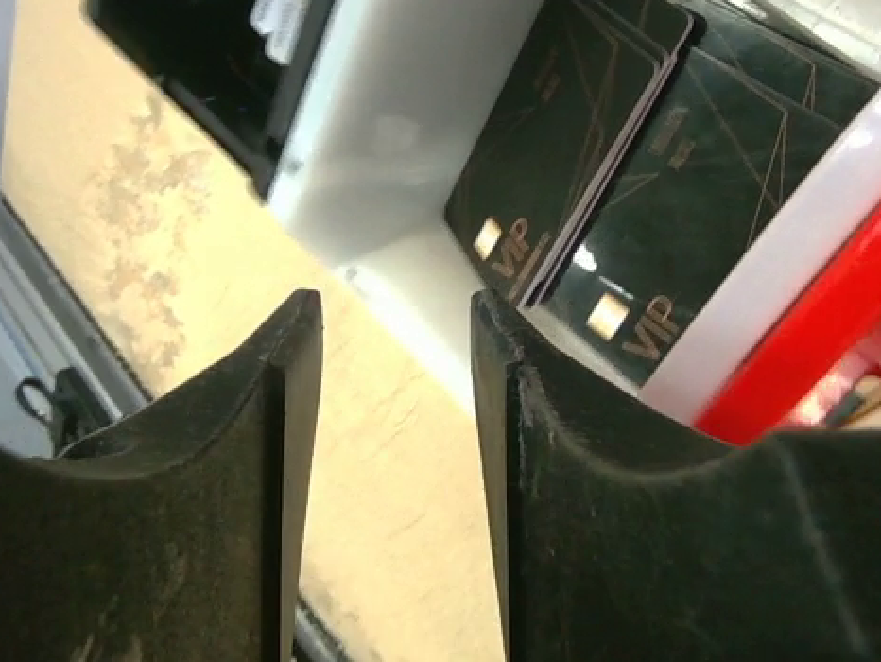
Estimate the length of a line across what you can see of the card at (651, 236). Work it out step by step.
Actual span: about 8.5 cm
Edge pixels: (577, 332), (767, 89)
Span in pixels = sqrt((767 - 577)^2 + (332 - 89)^2) = 308 px
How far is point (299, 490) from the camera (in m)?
0.109
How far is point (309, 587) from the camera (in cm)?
36.8
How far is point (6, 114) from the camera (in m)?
0.537
